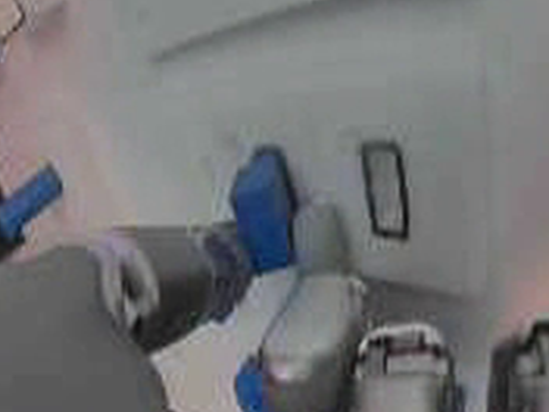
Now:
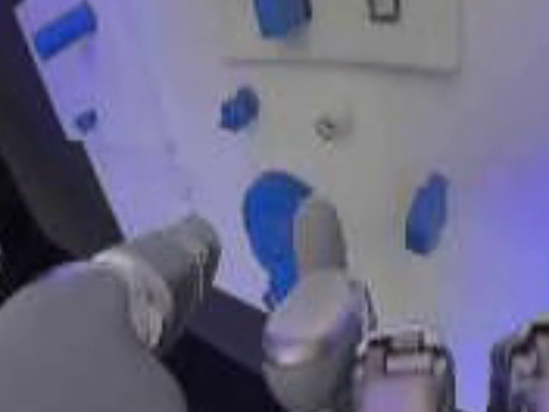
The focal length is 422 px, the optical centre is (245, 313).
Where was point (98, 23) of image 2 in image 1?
[65, 189]
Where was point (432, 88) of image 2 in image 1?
[449, 302]
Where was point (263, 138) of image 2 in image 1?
[254, 327]
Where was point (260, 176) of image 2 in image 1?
[253, 361]
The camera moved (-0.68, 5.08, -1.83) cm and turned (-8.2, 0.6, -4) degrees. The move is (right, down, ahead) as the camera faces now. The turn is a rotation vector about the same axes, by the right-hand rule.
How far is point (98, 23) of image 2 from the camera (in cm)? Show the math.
Same point in image 1: (65, 189)
Lens distortion: too large to triangulate
Estimated depth: about 22.9 cm
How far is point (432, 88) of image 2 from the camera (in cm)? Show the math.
Same point in image 1: (449, 302)
Lens distortion: too large to triangulate
Estimated depth: about 13.9 cm
